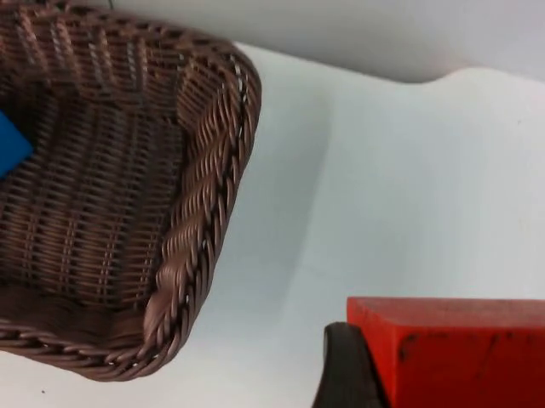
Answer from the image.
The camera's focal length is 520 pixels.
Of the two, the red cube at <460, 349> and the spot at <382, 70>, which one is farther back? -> the spot at <382, 70>
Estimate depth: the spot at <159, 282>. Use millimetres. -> ~305 mm
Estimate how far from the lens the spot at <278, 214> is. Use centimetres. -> ~34.3 cm
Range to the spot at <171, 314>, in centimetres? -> ~25.5 cm
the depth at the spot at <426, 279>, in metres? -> ~0.336 m
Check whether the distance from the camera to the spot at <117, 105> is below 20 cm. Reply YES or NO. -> NO
